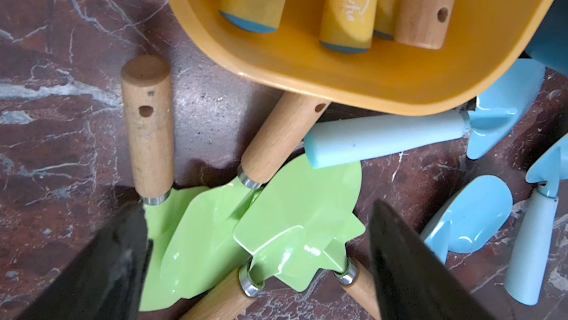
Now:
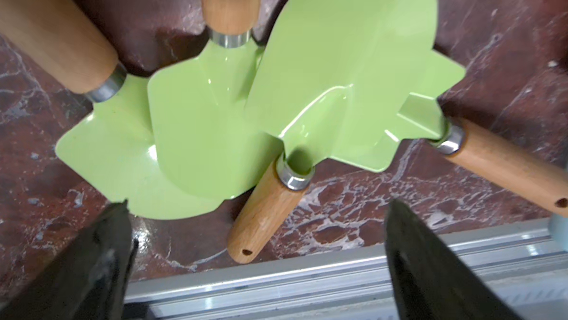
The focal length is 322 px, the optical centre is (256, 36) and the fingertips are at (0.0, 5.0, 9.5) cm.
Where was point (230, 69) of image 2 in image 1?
[238, 198]
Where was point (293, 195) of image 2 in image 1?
[247, 301]
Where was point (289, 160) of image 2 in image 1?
[250, 272]
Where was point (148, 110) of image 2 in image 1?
[178, 217]
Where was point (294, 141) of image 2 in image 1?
[257, 258]
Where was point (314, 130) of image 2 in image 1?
[271, 252]
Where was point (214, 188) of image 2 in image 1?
[181, 286]
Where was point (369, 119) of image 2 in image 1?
[306, 251]
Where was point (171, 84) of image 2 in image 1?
[200, 201]
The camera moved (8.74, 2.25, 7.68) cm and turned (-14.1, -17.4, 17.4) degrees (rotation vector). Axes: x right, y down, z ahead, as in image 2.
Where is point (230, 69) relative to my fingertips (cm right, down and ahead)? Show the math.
Same point in image 1: (238, 198)
Lens distortion: small
Without the rotation = (238, 198) rotated by (14.1, 17.4, -17.4) degrees = (370, 97)
Disparity in x = 370 − 230 = 140 px
Pixels from centre = 370 − 256 = 114 px
Depth = (focal length × move right − pixels from centre × move ahead) / disparity = (322 × 8.74 − 114 × 7.68) / 140 = (2814.28 − 875.52) / 140 = 1938.76 / 140 = 13.8 cm
Right of the camera = (x − centre x) × depth / focal length = (230 − 256) × 13.8 / 322 = -1.1 cm
Down from the camera = (y − centre y) × depth / focal length = (69 − 36) × 13.8 / 322 = 1.4 cm
From the fingertips = (right, down, depth) − fingertips = (-1.1, 1.4, 13.8) − (0.0, 5.0, 9.5) = (-1.1, -3.6, 4.3) cm
Is that point where the fingertips would close? no
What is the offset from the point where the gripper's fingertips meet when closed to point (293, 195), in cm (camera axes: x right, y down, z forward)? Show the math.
Same point in image 1: (247, 301)
Lens distortion: small
Without the rotation = (247, 301) rotated by (14.1, 17.4, -17.4) degrees = (403, 180)
Disparity in x = 403 − 293 = 110 px
Pixels from centre = 403 − 256 = 147 px
Depth = (focal length × move right − pixels from centre × move ahead) / disparity = (322 × 8.74 − 147 × 7.68) / 110 = (2814.28 − 1128.96) / 110 = 1685.32 / 110 = 15.3 cm
Right of the camera ≈ 1.8 cm
Down from the camera ≈ 7.0 cm
From the fingertips = (right, down, depth) − fingertips = (1.8, 7.0, 15.3) − (0.0, 5.0, 9.5) = (1.8, 2.0, 5.8) cm
Is that point where the fingertips would close? no
